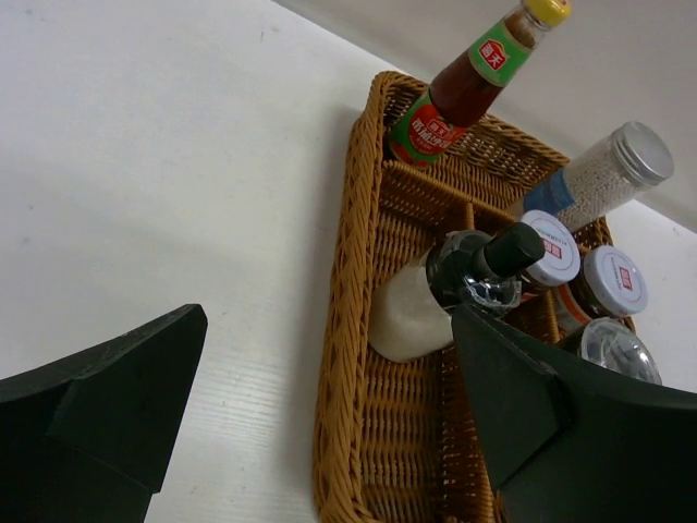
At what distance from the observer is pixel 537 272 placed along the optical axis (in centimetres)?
31.4

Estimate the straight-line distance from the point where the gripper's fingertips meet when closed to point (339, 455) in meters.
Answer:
0.118

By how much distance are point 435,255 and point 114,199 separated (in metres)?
0.225

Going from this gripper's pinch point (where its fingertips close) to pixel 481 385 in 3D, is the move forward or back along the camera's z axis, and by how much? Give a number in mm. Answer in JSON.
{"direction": "back", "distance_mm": 30}

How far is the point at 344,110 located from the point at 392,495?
0.359m

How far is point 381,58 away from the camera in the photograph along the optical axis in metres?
0.550

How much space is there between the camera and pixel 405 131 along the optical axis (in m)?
0.389

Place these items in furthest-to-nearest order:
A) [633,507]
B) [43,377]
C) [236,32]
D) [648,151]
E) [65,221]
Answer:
[236,32] → [648,151] → [65,221] → [43,377] → [633,507]

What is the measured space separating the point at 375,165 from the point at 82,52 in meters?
0.253

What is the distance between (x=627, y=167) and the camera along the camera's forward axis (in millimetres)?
342

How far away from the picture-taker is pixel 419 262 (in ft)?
0.915

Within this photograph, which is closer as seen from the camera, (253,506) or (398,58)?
(253,506)

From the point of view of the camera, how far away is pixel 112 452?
0.092m

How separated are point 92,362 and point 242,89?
35.8 cm

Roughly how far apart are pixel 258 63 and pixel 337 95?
86 millimetres

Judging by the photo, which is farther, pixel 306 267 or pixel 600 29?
pixel 600 29

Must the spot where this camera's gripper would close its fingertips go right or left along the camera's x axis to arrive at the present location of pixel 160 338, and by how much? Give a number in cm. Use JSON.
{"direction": "left", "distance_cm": 4.5}

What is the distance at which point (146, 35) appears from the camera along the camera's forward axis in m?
0.375

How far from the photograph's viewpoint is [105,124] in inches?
12.62

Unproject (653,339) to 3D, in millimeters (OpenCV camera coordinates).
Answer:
(384, 88, 515)

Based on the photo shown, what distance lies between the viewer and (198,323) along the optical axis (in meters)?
0.149

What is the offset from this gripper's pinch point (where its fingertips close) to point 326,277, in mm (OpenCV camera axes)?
(-7, -9, 198)

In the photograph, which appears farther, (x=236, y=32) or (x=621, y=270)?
(x=236, y=32)

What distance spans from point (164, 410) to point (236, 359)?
173mm

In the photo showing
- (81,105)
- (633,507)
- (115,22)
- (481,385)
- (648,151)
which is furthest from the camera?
(115,22)

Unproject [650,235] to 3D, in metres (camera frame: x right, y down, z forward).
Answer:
(0.463, -0.047, 0.626)

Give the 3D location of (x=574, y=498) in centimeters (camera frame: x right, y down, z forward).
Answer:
(4.1, 4.0, 7.3)
